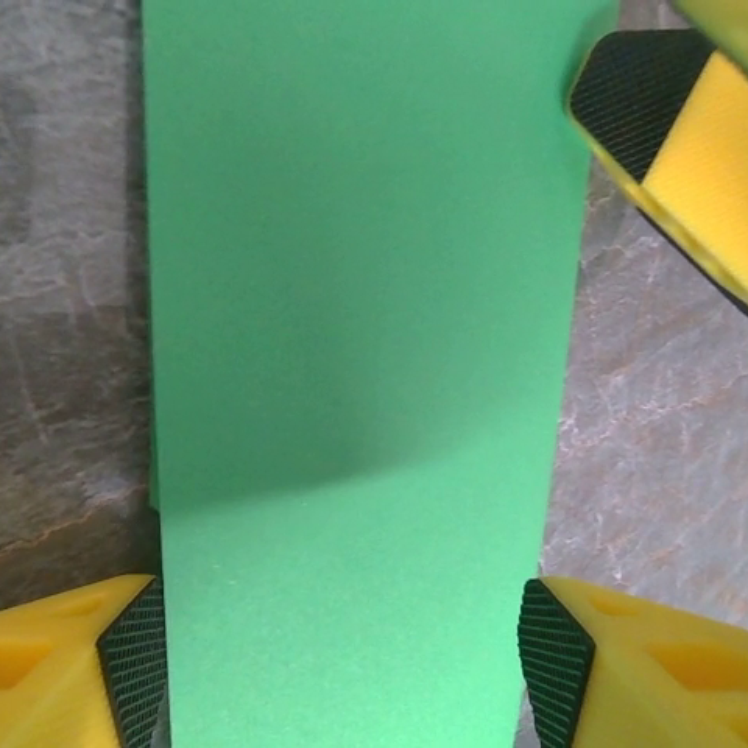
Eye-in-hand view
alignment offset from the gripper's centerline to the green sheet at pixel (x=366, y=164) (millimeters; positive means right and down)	3, -60
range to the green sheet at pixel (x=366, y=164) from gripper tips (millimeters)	69
